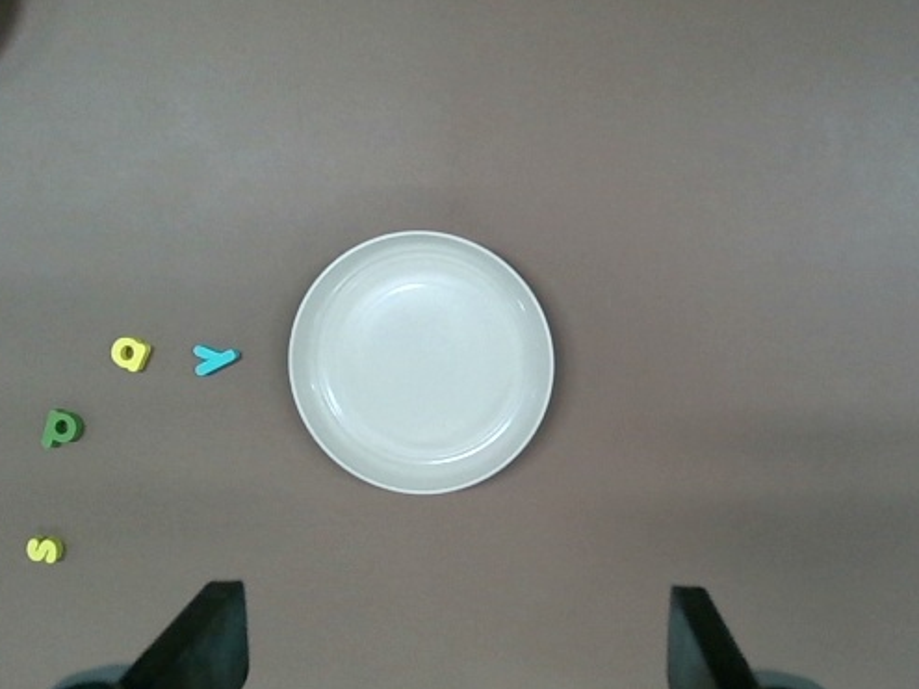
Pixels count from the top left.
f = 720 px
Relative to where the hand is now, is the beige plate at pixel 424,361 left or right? left
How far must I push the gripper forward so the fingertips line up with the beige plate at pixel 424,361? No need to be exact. ~0.39 m
